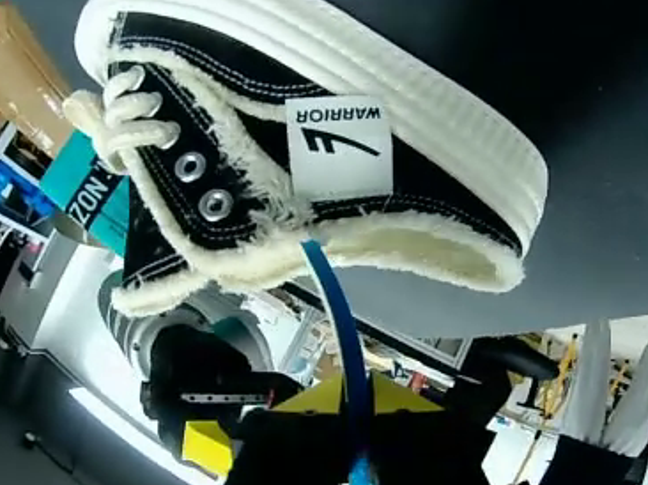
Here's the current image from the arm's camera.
Give an estimate of the distance between the white label at (340, 158) and the teal shoebox at (77, 184). (in cm) Just the number.
=> 50.1
will need to grip the white label at (340, 158), how wide is it
(in cm) Just the number.
=> 3.3
Which object has the greater depth, the teal shoebox at (77, 184) or the white label at (340, 158)?
=> teal shoebox
